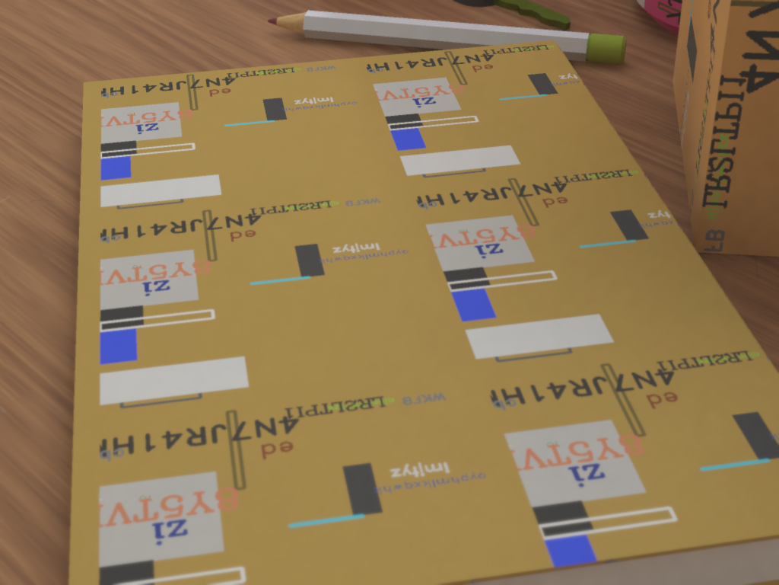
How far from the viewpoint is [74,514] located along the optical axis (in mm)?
234

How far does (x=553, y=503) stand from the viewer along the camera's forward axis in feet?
0.768

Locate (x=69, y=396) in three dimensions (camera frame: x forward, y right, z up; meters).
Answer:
(0.284, -0.069, -0.022)

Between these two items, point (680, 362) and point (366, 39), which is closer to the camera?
point (680, 362)

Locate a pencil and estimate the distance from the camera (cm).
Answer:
(448,34), 41.9 cm

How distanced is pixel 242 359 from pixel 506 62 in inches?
6.01

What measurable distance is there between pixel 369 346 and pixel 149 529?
6.4cm

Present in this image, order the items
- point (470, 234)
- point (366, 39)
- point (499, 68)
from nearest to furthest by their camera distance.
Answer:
point (470, 234) < point (499, 68) < point (366, 39)

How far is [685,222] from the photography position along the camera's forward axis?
1.109ft

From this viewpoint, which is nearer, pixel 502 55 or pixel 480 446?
pixel 480 446

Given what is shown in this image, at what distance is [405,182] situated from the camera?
0.327m

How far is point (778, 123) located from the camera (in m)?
0.303

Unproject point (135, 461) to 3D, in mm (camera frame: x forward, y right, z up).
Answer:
(245, -47, -32)

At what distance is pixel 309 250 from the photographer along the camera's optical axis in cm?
30.2

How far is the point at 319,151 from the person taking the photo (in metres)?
0.340

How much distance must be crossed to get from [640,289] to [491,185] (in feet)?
0.179

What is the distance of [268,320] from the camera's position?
28.0 centimetres

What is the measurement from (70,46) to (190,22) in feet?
0.136
